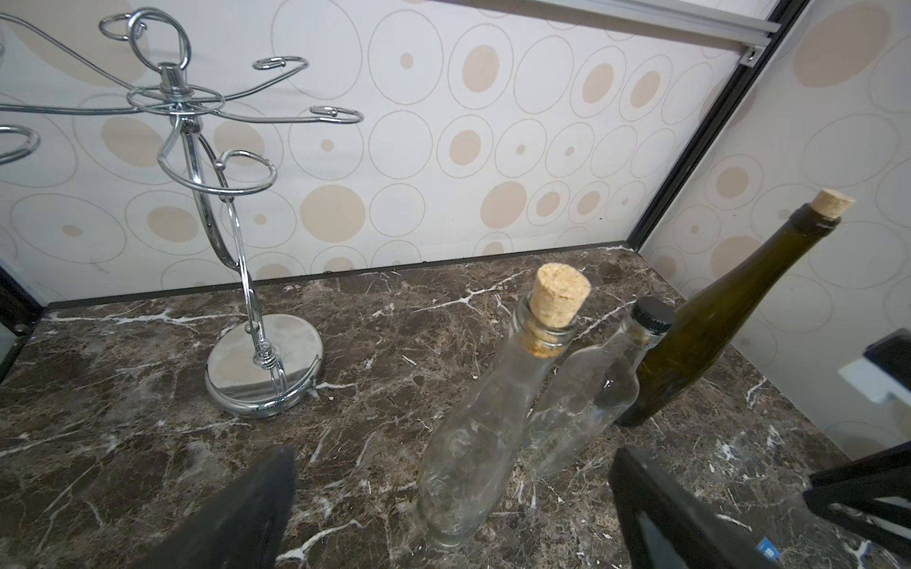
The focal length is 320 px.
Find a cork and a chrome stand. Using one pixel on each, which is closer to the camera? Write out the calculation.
Cork: pixel (561, 289), depth ~ 12.9 cm
Chrome stand: pixel (261, 374), depth ~ 41.2 cm
Depths: 12.9 < 41.2
Closer to the camera: cork
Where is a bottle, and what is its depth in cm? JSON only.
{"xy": [713, 315], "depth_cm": 34.1}
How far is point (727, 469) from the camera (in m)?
0.451
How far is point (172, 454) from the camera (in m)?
0.356
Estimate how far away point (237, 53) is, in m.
0.374
